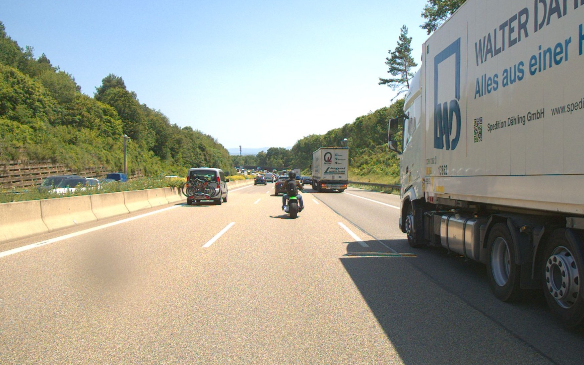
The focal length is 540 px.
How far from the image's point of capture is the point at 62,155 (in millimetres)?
70932

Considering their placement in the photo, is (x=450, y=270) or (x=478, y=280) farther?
(x=450, y=270)

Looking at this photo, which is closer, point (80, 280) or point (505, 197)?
point (505, 197)

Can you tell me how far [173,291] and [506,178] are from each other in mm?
4352

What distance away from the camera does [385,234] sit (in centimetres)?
1372

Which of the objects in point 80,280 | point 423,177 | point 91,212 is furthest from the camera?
point 91,212

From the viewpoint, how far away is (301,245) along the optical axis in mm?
11385

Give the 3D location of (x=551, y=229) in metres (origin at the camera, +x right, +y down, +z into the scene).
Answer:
(2.70, 0.47, 5.55)

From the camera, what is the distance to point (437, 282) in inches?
296

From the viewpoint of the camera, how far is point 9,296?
6662 mm

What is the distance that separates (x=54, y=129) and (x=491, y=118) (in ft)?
244

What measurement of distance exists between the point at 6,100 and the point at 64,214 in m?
59.6

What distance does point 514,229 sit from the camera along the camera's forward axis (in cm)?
646

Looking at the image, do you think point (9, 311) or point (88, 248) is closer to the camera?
point (9, 311)

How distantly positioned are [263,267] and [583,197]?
16.5 feet

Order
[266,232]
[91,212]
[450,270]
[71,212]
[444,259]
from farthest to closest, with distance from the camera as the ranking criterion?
[91,212]
[71,212]
[266,232]
[444,259]
[450,270]

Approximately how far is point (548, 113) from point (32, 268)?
306 inches

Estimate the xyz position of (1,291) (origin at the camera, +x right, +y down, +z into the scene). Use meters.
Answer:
(-3.69, 1.33, 6.89)

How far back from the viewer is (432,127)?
32.6 ft

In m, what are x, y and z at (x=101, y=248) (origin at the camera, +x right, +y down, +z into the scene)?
(-3.85, 1.26, 10.89)

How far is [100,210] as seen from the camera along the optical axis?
58.8ft

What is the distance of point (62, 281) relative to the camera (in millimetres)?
7618

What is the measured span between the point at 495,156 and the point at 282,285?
324 cm
